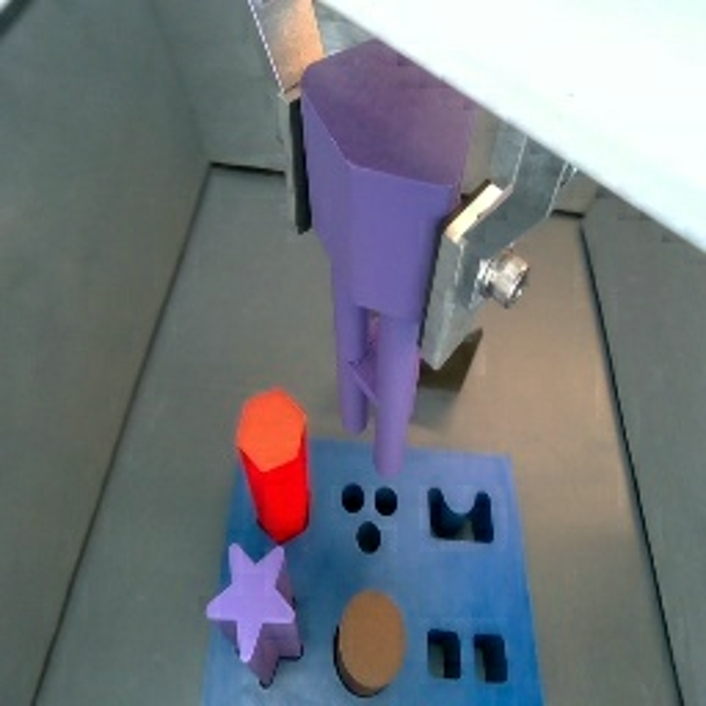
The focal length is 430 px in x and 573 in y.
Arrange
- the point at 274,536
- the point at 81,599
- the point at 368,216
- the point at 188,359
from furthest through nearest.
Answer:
the point at 188,359
the point at 81,599
the point at 274,536
the point at 368,216

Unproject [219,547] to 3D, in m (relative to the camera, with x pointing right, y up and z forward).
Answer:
(-0.108, -0.124, 0.371)

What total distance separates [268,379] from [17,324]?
216 mm

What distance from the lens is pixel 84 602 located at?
1.137 feet

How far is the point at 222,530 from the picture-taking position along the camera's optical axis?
1.237 feet

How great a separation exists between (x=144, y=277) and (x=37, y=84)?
16.2cm

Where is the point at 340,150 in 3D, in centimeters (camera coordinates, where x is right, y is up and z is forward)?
(-0.1, 4.6, 13.0)

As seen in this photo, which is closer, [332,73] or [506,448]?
[332,73]

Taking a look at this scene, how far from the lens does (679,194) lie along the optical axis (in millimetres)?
62

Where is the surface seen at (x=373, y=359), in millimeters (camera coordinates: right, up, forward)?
(13, -1, 202)

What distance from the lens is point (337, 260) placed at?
0.512 feet

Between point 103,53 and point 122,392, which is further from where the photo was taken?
point 103,53

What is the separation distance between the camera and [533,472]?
1.361 feet

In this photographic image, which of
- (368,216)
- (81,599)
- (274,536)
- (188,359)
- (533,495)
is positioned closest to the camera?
(368,216)

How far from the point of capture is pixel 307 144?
5.70 inches

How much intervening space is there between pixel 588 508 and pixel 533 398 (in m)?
0.094

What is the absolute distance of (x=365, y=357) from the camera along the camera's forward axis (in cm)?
20.2

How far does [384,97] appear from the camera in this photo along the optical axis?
0.143 m

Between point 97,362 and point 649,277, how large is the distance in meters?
0.578

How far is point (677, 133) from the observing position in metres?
0.061

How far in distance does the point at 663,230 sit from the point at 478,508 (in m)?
0.341

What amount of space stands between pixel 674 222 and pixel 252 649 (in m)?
0.208

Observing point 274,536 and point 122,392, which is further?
point 122,392
